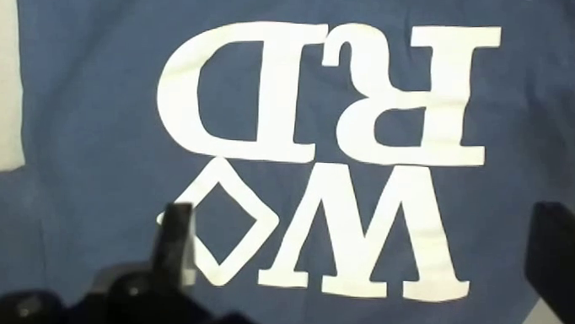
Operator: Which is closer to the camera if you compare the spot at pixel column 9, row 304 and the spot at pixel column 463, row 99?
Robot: the spot at pixel column 9, row 304
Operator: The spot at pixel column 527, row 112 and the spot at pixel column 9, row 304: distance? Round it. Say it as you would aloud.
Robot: forty-four centimetres
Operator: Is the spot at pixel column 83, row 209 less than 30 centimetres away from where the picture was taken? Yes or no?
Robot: no
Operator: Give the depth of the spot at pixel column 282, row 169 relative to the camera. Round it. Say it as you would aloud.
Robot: forty-nine centimetres
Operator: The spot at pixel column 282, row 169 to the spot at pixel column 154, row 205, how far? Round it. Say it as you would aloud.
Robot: eleven centimetres
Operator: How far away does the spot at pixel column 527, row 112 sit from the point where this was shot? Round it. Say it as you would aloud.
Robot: forty-eight centimetres
